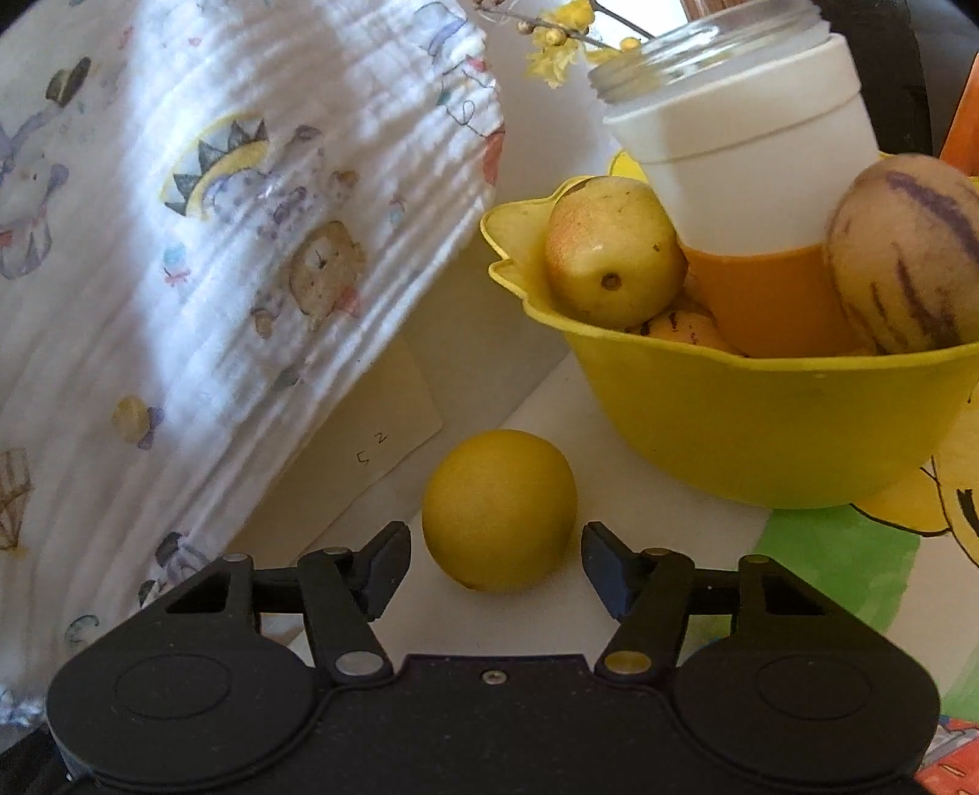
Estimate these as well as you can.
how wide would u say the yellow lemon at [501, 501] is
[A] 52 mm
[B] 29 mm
[A]
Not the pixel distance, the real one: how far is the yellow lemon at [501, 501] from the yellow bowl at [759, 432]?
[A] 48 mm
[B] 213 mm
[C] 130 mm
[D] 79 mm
[D]
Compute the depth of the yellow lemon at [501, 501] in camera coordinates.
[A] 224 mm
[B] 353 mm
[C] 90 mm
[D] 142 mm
[D]
